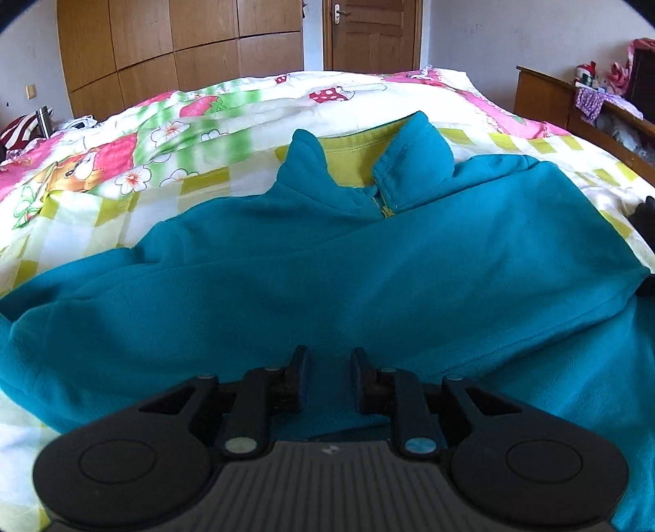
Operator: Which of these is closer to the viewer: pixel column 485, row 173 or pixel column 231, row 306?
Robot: pixel column 231, row 306
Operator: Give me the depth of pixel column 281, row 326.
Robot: 15.3 centimeters
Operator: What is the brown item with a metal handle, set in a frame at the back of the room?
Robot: It is a door.
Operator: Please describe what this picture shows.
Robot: The picture shows a garment laid out on a bed with patterned bedding in a bedroom, with a black gripper in the foreground.
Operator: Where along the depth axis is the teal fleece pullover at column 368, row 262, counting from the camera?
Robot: 17.6 centimeters
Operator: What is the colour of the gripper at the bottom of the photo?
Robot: Black.
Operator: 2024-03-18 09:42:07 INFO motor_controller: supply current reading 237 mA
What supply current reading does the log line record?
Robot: The log line records a supply current reading of 237 mA.
